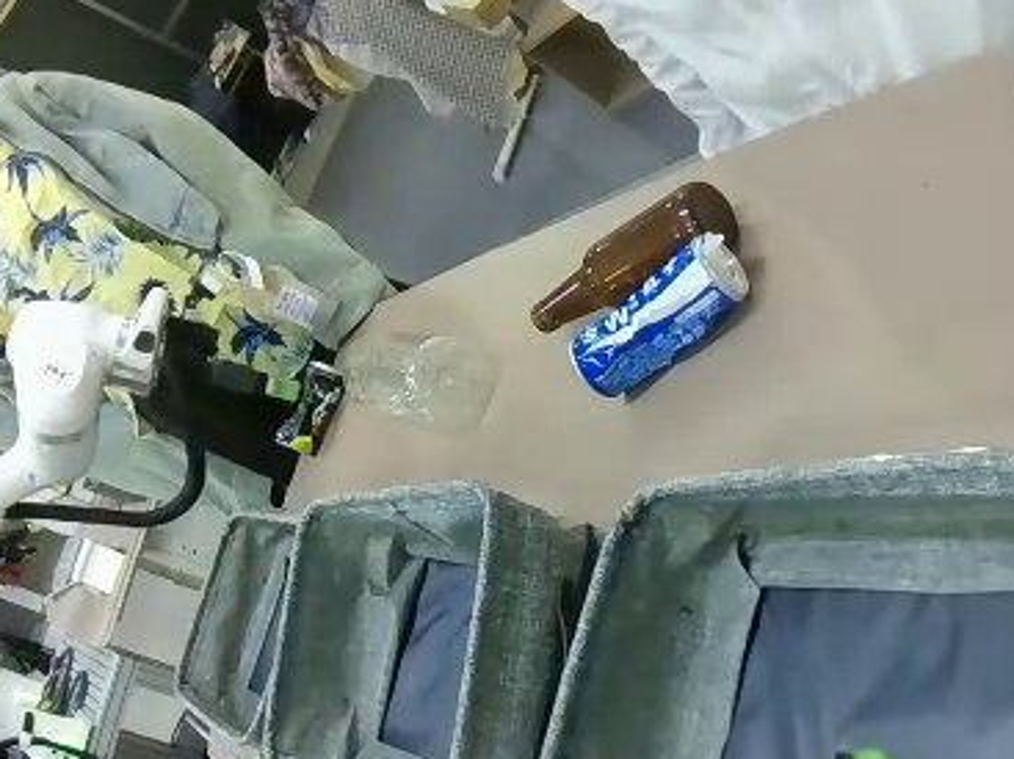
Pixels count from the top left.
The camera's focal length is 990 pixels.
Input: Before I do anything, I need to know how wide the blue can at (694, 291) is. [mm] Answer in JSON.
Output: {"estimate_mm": 53}
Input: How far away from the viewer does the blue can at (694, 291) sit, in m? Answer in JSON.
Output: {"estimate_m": 0.613}
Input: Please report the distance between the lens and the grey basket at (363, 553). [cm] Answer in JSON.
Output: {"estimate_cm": 83.0}
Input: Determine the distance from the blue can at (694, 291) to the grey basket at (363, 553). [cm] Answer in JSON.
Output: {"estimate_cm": 37.4}
